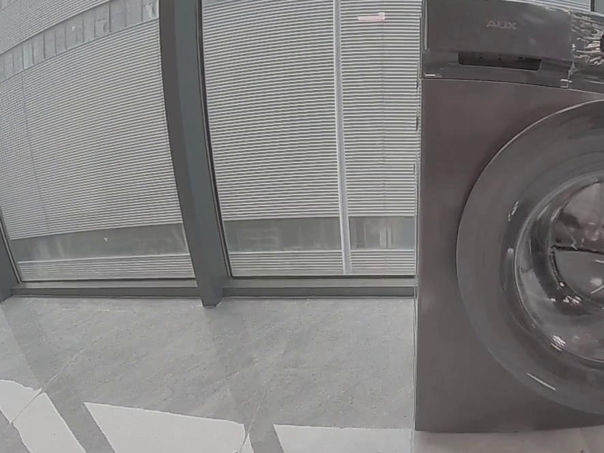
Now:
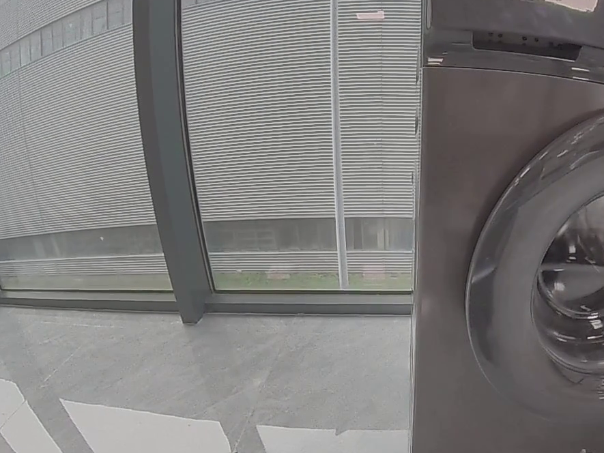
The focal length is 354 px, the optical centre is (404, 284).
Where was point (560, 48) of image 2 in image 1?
[527, 62]
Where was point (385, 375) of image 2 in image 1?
[391, 346]
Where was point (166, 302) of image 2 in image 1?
[187, 288]
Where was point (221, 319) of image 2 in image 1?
[239, 302]
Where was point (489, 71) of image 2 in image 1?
[470, 81]
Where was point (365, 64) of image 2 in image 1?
[370, 69]
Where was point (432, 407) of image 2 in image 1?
[432, 355]
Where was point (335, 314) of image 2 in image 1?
[343, 297]
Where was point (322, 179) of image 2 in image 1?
[327, 175]
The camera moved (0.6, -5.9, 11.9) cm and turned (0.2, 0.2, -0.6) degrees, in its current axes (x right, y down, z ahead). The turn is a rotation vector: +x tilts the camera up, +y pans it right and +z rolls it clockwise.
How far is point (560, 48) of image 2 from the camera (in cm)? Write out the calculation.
In image 1: (527, 62)
Lens distortion: too large to triangulate
Depth by eye: about 31.5 cm
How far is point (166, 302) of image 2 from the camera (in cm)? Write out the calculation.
In image 1: (187, 288)
Lens distortion: too large to triangulate
Depth by eye: about 123.7 cm
